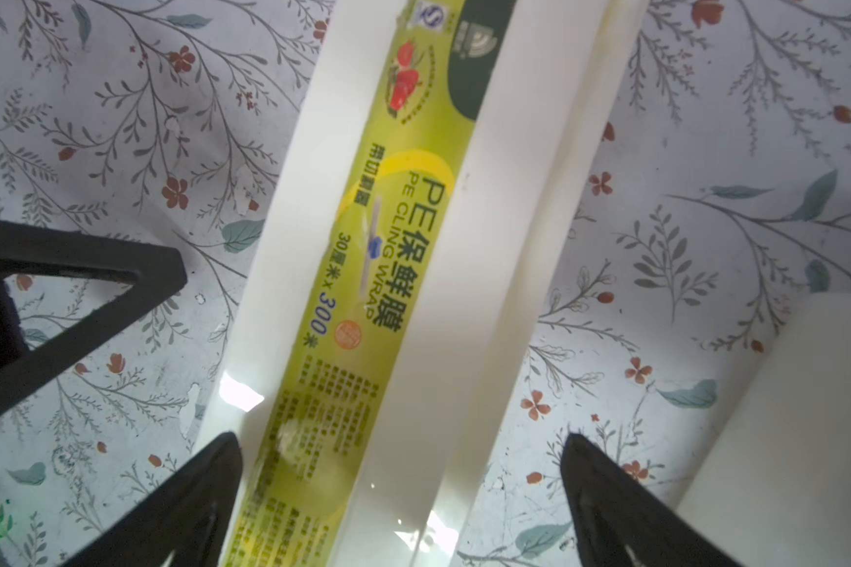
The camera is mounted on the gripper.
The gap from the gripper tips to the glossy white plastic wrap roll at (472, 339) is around 0.037 m.
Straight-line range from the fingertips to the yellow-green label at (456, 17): 0.117 m.
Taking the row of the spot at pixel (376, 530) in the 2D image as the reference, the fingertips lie above it.
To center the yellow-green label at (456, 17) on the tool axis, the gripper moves 0.014 m to the right and 0.105 m up.
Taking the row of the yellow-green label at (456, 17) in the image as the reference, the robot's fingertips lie below it.
